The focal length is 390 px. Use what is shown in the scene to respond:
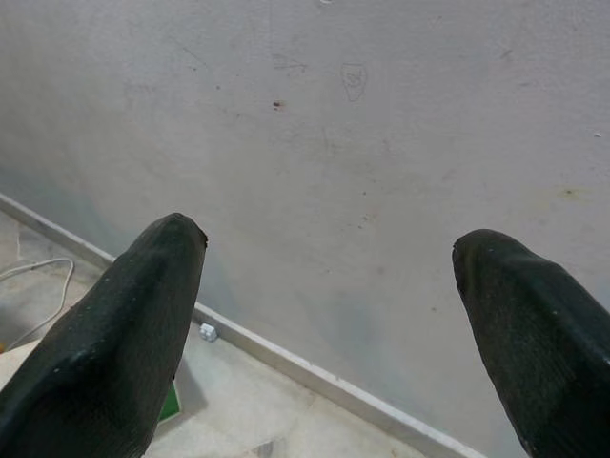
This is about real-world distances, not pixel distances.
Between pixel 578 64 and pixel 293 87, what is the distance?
0.913ft

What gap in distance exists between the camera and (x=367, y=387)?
30.46 inches

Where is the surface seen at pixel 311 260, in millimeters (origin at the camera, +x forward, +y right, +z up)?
(627, 9, -60)

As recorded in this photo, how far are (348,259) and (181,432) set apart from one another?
0.550 metres

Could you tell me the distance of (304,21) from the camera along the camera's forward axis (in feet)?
1.315

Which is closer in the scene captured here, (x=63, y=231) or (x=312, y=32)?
(x=312, y=32)

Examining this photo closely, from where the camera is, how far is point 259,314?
81.6cm

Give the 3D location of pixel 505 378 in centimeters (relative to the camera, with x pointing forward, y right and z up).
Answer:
(7.9, 4.1, -3.2)

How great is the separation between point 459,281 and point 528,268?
0.027 m

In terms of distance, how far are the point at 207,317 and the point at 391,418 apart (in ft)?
1.526

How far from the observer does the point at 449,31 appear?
33.9cm

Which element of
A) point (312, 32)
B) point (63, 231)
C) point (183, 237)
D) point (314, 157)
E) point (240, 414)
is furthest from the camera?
point (63, 231)

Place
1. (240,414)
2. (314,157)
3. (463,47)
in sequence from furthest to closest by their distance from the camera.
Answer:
(240,414) → (314,157) → (463,47)

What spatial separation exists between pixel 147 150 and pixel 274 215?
270 millimetres

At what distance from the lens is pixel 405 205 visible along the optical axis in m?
0.473

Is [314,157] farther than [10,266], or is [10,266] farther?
[10,266]

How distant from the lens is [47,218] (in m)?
1.096

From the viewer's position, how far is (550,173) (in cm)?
36.9

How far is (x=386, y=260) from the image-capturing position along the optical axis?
0.542 meters

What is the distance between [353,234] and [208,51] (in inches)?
12.12

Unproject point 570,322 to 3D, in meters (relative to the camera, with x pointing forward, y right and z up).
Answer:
(0.062, 0.043, -0.016)

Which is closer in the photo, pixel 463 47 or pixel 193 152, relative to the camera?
pixel 463 47

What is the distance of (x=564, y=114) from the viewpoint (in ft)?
1.110
